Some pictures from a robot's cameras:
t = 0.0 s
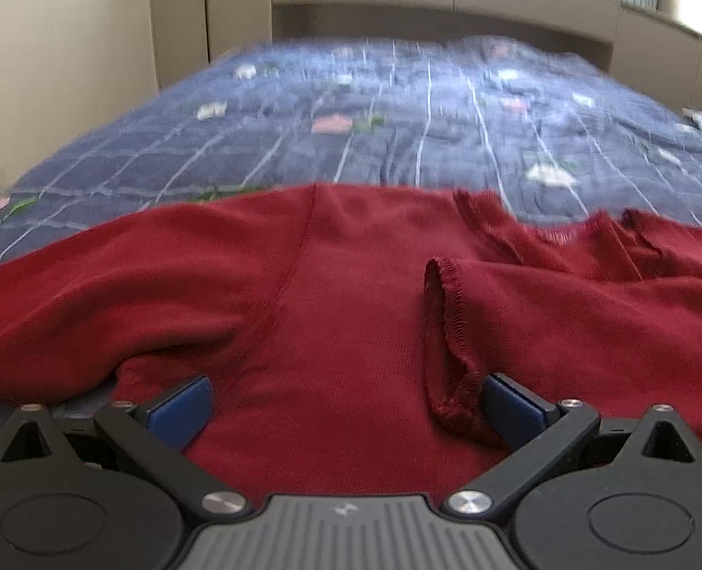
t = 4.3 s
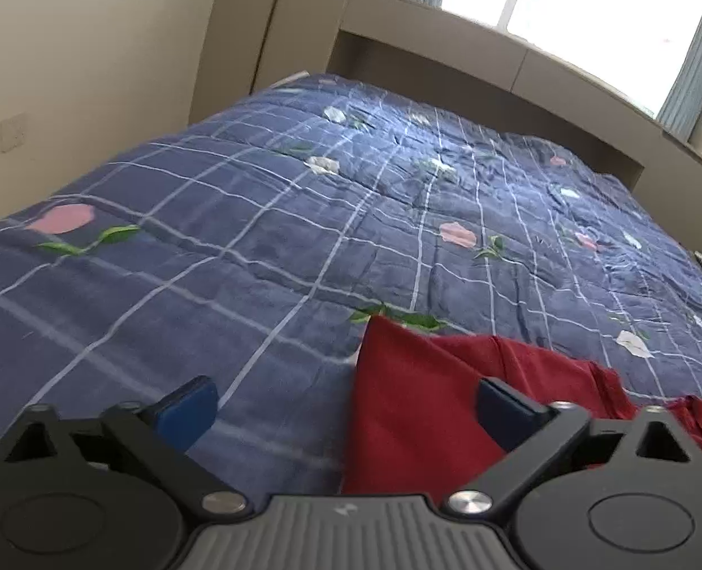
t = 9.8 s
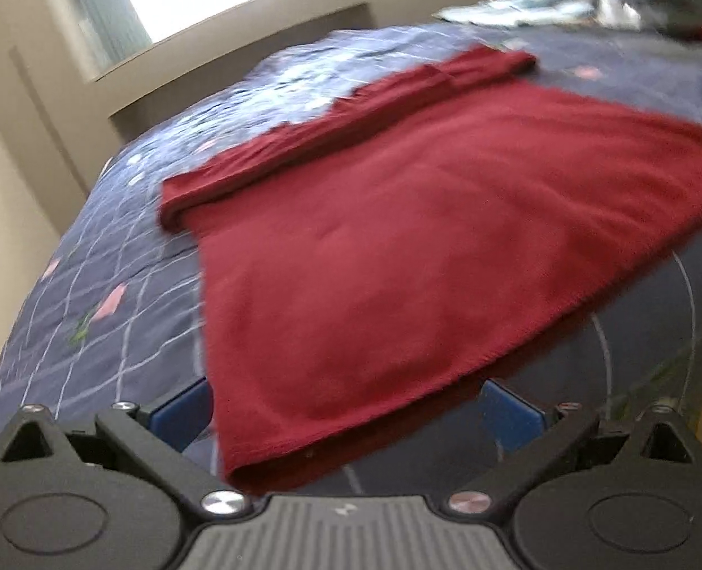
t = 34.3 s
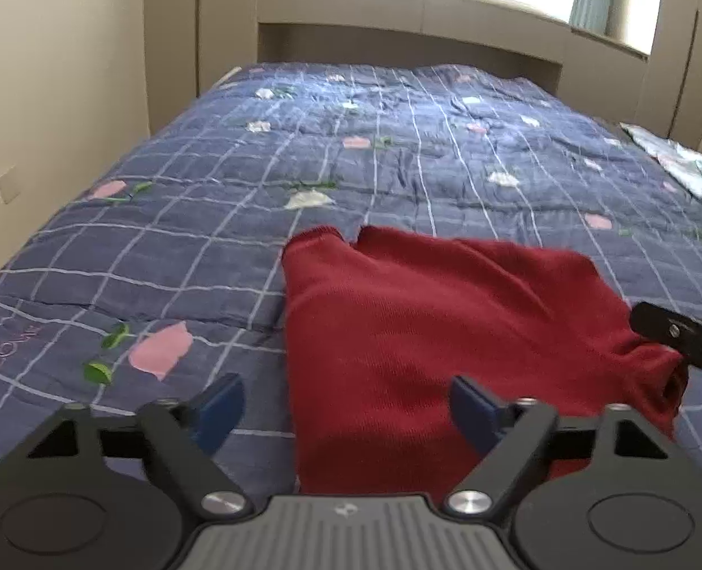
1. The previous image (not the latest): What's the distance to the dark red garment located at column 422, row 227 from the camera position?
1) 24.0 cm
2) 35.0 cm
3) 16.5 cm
1
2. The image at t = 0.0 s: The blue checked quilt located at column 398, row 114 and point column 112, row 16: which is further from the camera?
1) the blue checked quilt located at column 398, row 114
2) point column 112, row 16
2
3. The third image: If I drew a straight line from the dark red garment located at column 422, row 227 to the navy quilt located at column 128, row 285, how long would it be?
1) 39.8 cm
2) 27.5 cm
2
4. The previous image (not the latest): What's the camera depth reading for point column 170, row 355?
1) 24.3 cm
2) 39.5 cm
1
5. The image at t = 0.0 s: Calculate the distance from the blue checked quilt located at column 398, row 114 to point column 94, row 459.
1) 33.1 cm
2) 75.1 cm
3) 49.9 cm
3
